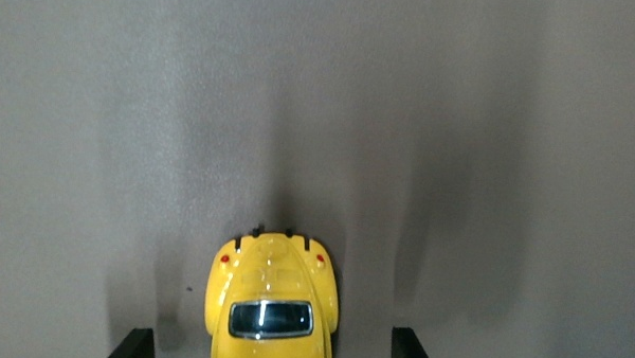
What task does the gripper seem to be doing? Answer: It seems to be lining up to pick up or release a yellow toy car.
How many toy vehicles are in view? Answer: There is one toy vehicle in view.
how far is the car at (270, 332) off the gripper line vertically in the hand cam
Use a full sentence. Answer: Relative to where the jaws point in the wrist view, the car at (270, 332) is 0.8 in up.
How far back from the lens is the car at (270, 332)? Use a full sentence. Answer: The camera's distance to the car at (270, 332) comes out to 4.8 in.
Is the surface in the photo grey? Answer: Yes, it's grey.
